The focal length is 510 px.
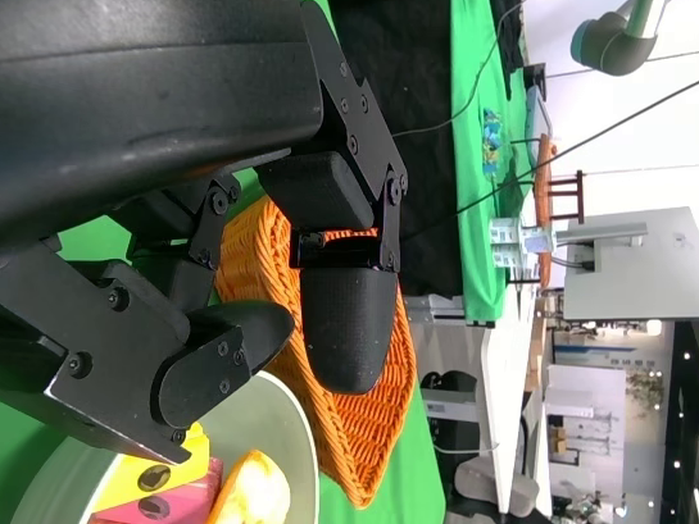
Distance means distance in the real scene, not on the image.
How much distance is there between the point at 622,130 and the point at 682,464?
462.2cm

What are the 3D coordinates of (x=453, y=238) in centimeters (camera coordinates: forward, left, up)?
(101.8, -20.8, 4.6)

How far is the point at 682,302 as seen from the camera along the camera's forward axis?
1.252 m

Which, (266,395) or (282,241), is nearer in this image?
(266,395)

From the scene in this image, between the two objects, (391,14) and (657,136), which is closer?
(391,14)

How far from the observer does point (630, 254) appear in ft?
4.839

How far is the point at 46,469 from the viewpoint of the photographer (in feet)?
0.722

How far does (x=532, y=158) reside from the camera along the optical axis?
143.5 centimetres

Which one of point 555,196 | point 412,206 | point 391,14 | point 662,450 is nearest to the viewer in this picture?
point 391,14

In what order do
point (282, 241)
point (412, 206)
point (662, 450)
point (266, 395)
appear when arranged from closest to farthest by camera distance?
point (266, 395) → point (282, 241) → point (412, 206) → point (662, 450)

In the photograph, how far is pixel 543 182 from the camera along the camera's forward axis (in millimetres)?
1137

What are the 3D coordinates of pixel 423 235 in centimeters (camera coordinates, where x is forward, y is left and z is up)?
(103.0, -15.1, 5.4)

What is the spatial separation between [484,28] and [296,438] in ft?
2.879

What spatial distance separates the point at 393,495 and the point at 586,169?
5.923 feet

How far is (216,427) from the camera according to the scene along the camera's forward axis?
333 millimetres

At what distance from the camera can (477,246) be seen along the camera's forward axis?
1.012 m

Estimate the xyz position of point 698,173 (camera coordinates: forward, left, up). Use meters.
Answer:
(1.968, -1.353, 0.343)

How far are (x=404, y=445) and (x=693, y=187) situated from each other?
1889mm

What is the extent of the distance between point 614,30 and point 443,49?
2.562 feet

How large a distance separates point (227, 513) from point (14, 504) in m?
0.108

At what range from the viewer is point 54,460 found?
22.4 cm

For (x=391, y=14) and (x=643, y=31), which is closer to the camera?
(x=391, y=14)

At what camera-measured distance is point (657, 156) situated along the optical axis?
6.460ft
